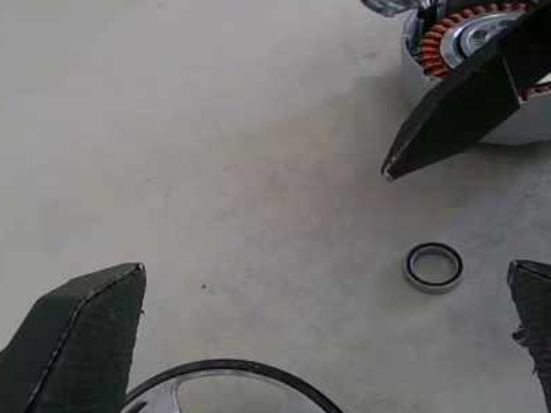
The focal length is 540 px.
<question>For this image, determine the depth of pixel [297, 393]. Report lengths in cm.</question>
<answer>10.9</answer>
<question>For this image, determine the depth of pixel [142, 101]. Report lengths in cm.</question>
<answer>25.8</answer>
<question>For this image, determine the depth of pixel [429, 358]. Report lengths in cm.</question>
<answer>14.8</answer>
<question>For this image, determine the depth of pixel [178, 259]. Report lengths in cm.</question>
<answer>18.6</answer>
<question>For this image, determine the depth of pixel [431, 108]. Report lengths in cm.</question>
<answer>16.9</answer>
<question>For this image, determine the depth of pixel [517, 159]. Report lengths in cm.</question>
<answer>19.5</answer>
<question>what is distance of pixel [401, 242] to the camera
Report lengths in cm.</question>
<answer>17.7</answer>
